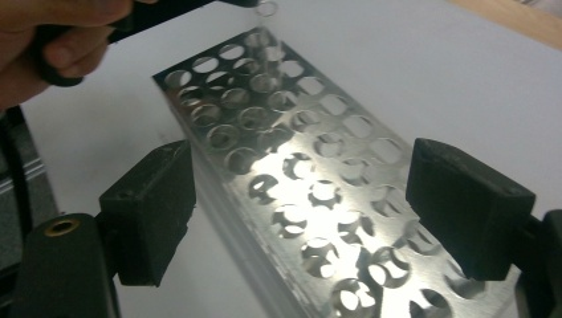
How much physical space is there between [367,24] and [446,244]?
0.341 metres

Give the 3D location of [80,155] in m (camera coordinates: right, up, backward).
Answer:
(-0.189, 0.003, -0.270)

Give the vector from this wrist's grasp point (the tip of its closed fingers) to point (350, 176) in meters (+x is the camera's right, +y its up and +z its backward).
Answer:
(0.030, -0.003, -0.046)

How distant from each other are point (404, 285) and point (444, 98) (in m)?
0.221

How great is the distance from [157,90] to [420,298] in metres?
0.302

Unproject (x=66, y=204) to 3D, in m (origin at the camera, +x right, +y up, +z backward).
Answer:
(-0.181, -0.039, -0.242)

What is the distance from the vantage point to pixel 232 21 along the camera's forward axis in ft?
1.236

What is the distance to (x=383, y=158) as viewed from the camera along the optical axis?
0.164 m

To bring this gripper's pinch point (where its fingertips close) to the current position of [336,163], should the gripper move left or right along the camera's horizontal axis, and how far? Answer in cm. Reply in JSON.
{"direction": "right", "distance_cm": 2.3}

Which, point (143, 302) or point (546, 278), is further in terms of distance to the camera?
point (143, 302)

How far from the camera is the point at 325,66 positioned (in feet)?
1.046

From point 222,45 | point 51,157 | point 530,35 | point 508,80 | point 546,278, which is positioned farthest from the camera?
point 530,35

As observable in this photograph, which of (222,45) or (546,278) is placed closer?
(546,278)

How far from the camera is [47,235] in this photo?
6.1 centimetres

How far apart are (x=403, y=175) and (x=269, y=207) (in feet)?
0.246

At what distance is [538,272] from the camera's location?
0.062m

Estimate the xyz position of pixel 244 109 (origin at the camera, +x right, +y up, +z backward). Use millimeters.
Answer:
(-24, 33, -191)

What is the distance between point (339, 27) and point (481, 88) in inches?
6.83

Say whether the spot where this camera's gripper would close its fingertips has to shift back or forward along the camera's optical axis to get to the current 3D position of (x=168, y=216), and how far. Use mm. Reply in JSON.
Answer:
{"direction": "back", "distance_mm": 34}

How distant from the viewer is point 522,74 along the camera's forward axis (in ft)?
0.963

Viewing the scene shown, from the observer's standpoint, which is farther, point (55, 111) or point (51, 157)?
point (55, 111)

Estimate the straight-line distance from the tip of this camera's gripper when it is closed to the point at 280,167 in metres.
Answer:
0.053

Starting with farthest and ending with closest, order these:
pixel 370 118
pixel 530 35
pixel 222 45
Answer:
pixel 530 35
pixel 222 45
pixel 370 118

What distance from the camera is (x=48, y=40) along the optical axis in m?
0.162

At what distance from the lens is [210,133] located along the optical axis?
0.598ft

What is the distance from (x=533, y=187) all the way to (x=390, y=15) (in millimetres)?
256

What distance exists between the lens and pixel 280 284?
0.199m
